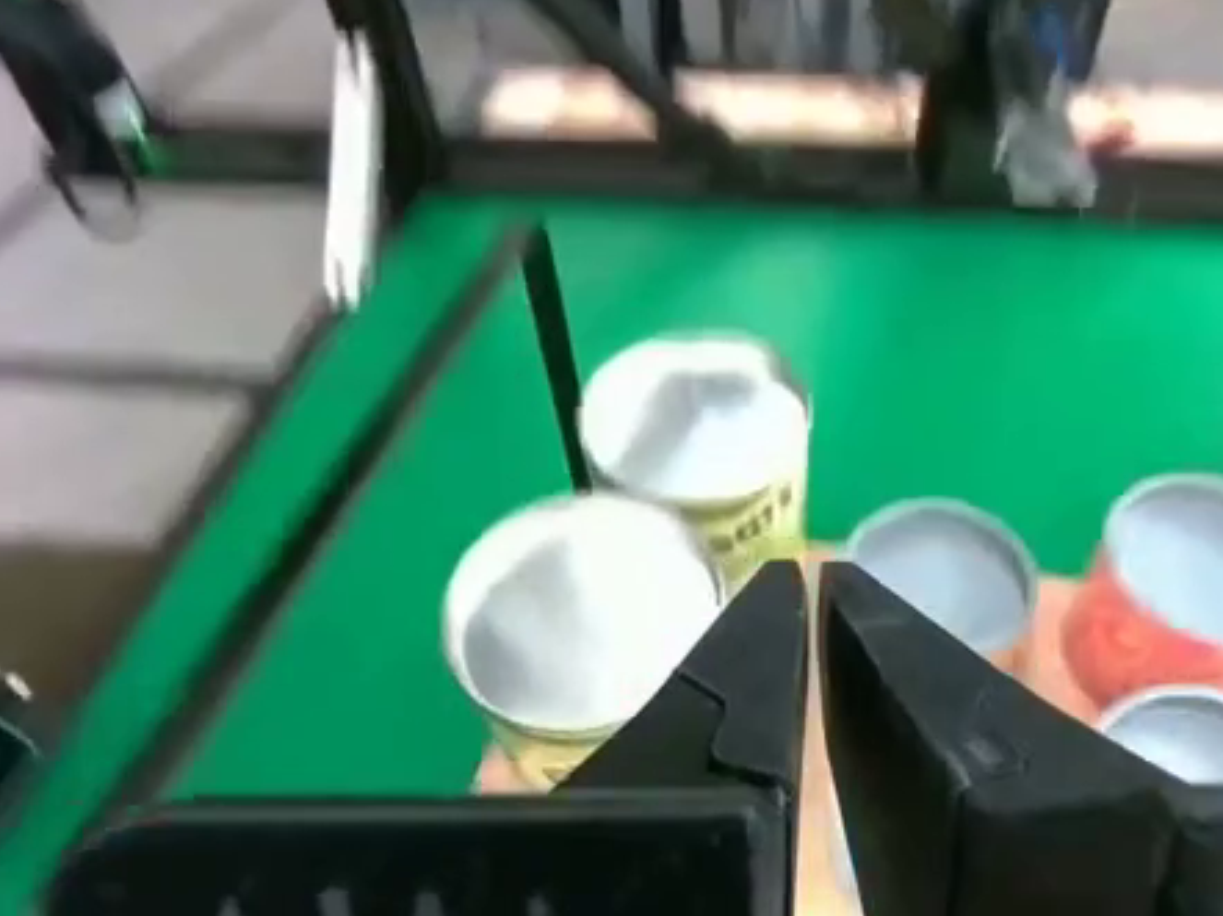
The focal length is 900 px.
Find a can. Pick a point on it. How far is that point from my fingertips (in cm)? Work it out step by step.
Where the fingertips would meet: at (828, 609), depth ≈ 10.9 cm
Can: at (585, 590), depth ≈ 22.3 cm
Forward = object depth - fingertip depth = 22.3 - 10.9 = 11.4 cm
Right of the fingertips ≈ -4.9 cm
Down from the fingertips ≈ 1.5 cm
Straight-line distance = sqrt(forward^2 + right^2 + down^2) = sqrt(11.4^2 + (-4.9)^2 + 1.5^2) = 12.5 cm
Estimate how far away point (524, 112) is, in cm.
67.1
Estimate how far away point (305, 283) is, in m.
1.702
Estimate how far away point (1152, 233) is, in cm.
55.7
